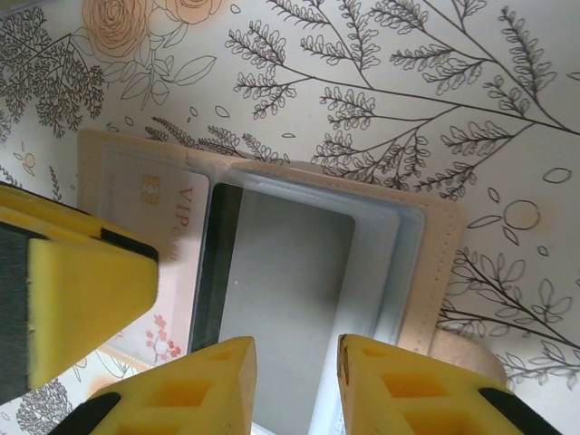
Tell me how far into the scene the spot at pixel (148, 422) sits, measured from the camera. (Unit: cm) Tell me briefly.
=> The depth of the spot at pixel (148, 422) is 5.8 centimetres.
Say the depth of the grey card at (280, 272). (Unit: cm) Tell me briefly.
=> Seen from the camera, the grey card at (280, 272) lies at a depth of 12.3 centimetres.
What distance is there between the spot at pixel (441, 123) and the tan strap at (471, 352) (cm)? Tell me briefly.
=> The distance from the spot at pixel (441, 123) to the tan strap at (471, 352) is 7.2 centimetres.
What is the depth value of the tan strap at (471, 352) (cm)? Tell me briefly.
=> The depth of the tan strap at (471, 352) is 11.1 centimetres.
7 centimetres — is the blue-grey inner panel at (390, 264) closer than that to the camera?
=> no
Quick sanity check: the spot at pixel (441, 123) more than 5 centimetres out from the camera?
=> yes
